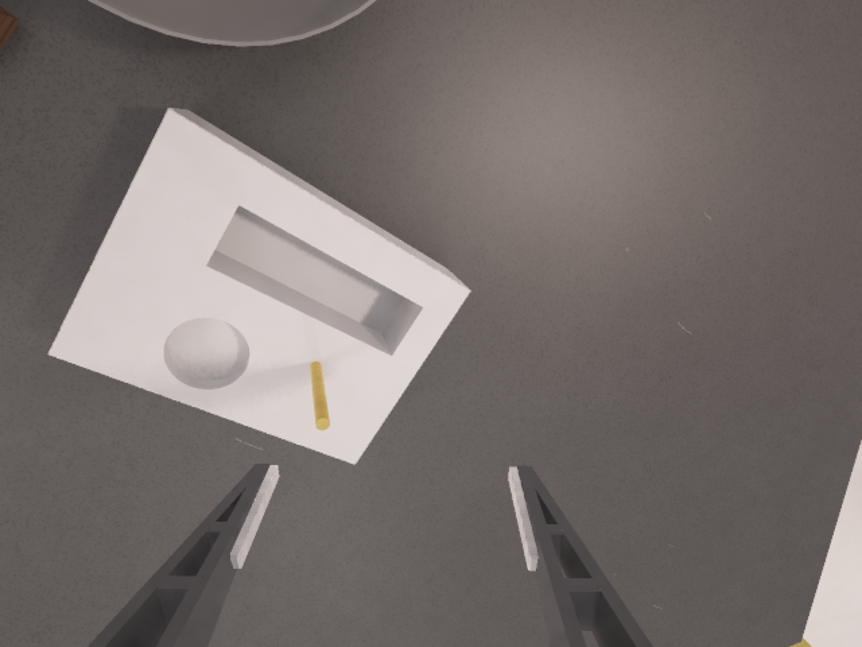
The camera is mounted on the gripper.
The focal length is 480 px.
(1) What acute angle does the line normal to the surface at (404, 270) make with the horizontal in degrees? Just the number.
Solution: 90
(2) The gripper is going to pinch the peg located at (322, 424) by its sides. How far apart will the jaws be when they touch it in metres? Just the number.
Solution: 0.005
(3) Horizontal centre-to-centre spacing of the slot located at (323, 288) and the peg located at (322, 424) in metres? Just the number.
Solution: 0.037
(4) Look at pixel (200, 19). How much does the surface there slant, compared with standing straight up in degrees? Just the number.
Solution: 32
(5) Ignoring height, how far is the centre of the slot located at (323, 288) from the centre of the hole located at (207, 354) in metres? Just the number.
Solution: 0.056
